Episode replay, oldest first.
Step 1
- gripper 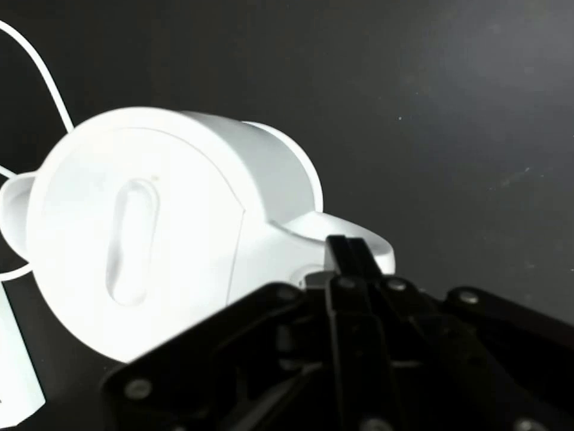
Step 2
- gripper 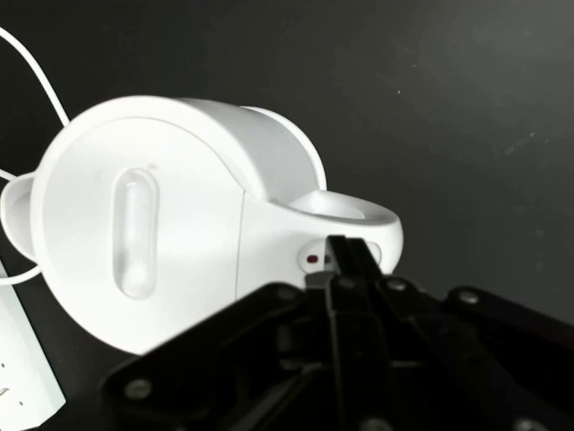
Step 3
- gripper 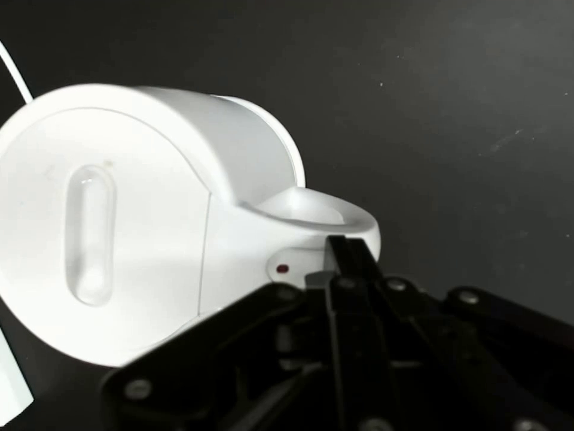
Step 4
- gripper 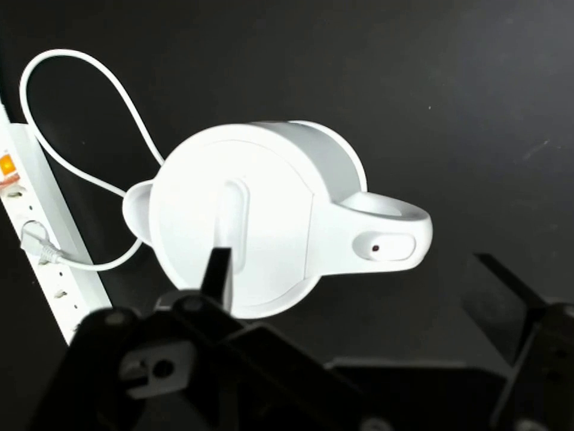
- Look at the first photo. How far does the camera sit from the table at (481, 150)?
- The z-distance from the camera to the table at (481, 150) is 33.5 cm.
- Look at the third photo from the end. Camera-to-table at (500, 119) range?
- Looking through the camera, the table at (500, 119) is about 32.7 cm away.
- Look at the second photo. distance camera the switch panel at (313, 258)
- The z-distance from the camera to the switch panel at (313, 258) is 18.7 cm.
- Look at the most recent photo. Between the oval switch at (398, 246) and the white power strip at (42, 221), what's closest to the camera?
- Comparing the oval switch at (398, 246) with the white power strip at (42, 221), the nearer to the camera is the oval switch.
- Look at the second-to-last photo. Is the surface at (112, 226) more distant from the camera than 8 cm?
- yes
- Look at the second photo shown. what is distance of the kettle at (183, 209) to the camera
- The range from the camera to the kettle at (183, 209) is 18.8 cm.
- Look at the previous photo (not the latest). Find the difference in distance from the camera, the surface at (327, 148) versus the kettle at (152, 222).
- With the kettle at (152, 222) set to zero depth, the surface at (327, 148) sits at 16.3 cm.
